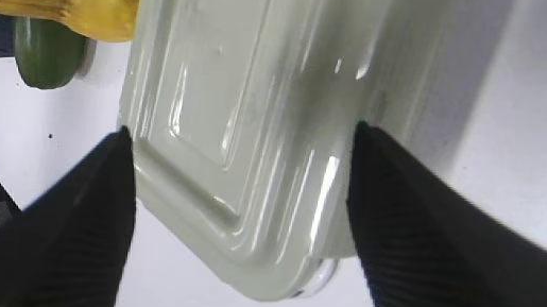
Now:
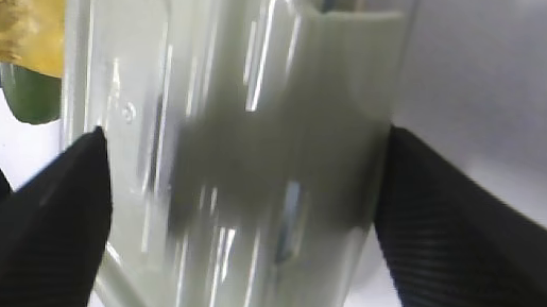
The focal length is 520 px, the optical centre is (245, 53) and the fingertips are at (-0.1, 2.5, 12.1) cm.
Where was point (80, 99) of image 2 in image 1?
[160, 43]
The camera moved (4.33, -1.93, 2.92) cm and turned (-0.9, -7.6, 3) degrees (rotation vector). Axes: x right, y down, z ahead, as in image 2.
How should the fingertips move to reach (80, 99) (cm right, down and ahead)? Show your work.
Match in image 1: (160, 43)
Lens distortion: small
Corrected for the turn = (160, 43) rotated by (0.9, 7.6, -3) degrees = (229, 38)
Disparity in x = 229 - 80 = 149 px
Pixels from centre = 229 - 245 = -16 px
Depth = (focal length · move right - pixels from centre · move ahead) / disparity = (520 · 4.33 - (-16) · 2.92) / 149 = (2251.6 - (-46.72)) / 149 = 2298.32 / 149 = 15.4 cm
Right of the camera = (x - centre x) · depth / focal length = (80 - 245) · 15.4 / 520 = -4.9 cm
Down from the camera = (y - centre y) · depth / focal length = (99 - 53) · 15.4 / 520 = 1.4 cm
From the fingertips = (right, down, depth) - fingertips = (-4.9, 1.4, 15.4) - (-0.1, 2.5, 12.1) = (-4.8, -1.1, 3.3) cm
Is that point where the fingertips would close? no
